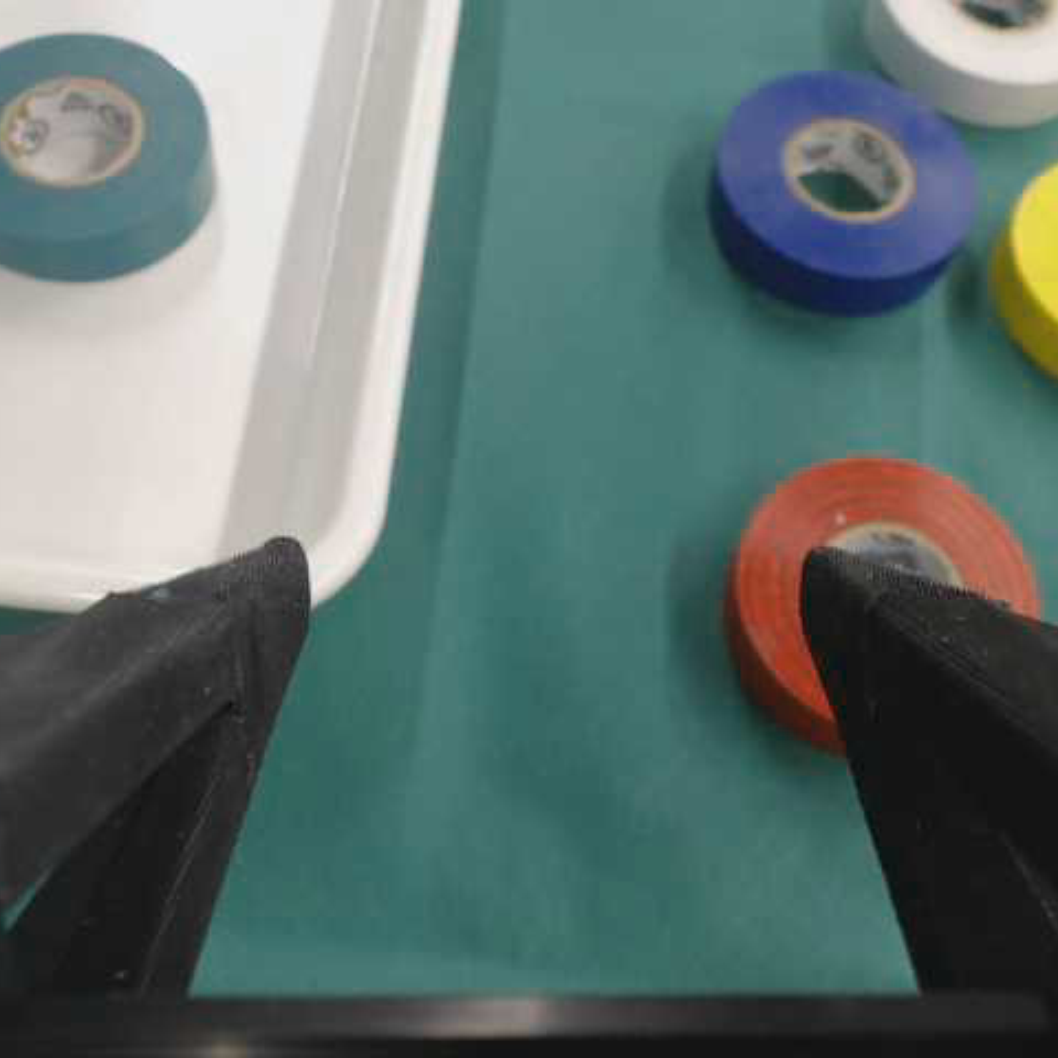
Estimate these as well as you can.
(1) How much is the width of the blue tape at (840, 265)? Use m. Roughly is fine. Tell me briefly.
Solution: The blue tape at (840, 265) measures 0.07 m across.
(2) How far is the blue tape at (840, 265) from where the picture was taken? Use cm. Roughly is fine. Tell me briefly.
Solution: The depth of the blue tape at (840, 265) is 38 cm.
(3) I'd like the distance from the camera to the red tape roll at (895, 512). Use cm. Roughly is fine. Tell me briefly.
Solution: The red tape roll at (895, 512) is at a depth of 34 cm.
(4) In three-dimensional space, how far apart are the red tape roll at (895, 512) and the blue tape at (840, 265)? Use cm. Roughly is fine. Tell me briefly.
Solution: The red tape roll at (895, 512) and the blue tape at (840, 265) are 8 cm apart.
